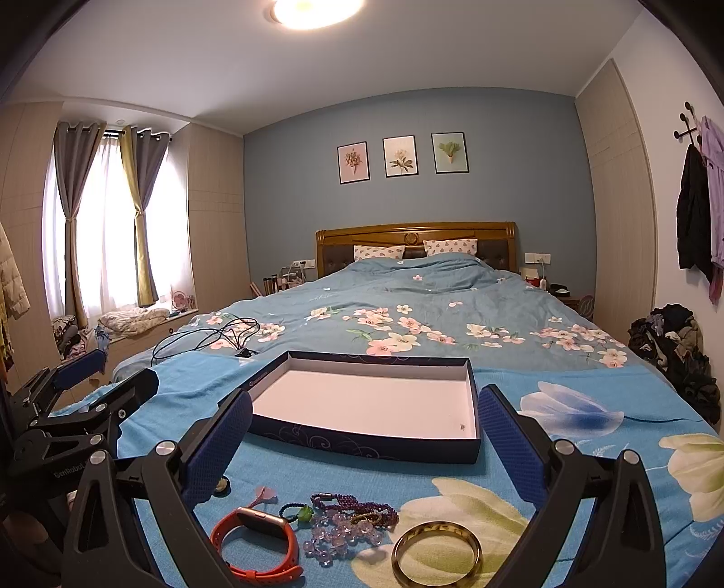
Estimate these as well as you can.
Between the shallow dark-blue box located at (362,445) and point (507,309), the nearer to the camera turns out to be the shallow dark-blue box located at (362,445).
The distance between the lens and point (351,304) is 1.073 metres.
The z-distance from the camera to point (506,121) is 1.814 metres.
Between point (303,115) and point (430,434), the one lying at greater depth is point (303,115).
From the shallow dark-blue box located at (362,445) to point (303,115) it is 3.142 metres.
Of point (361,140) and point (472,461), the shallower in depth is point (472,461).
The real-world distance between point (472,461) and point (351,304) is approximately 0.881 metres.
